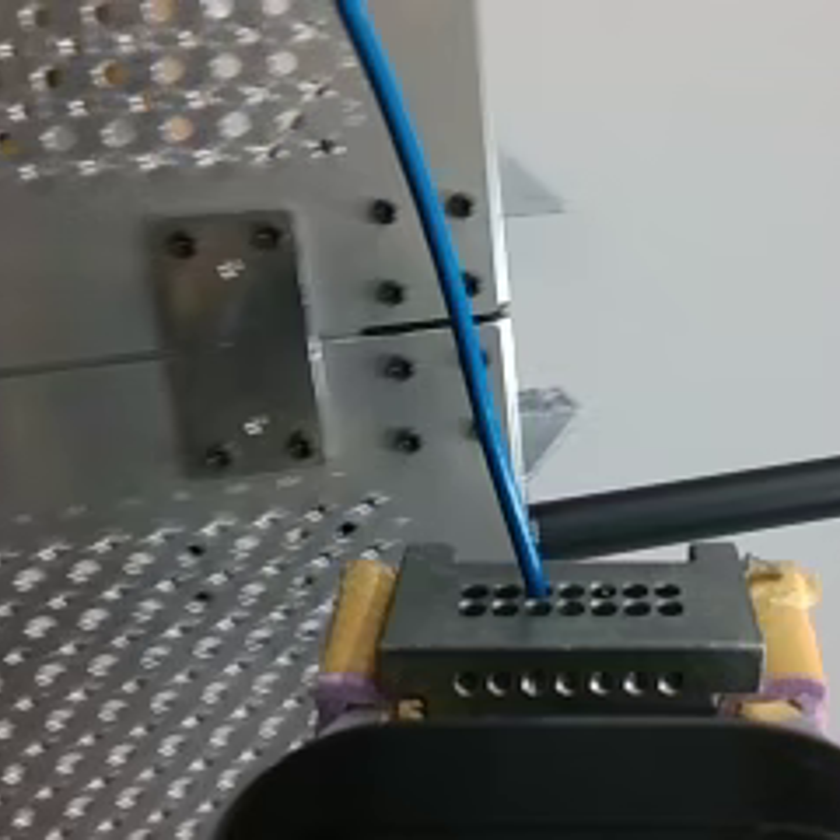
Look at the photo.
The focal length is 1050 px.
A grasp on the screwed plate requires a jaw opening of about 53 mm.
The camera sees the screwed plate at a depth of 398 mm.
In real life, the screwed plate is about 97 mm long.
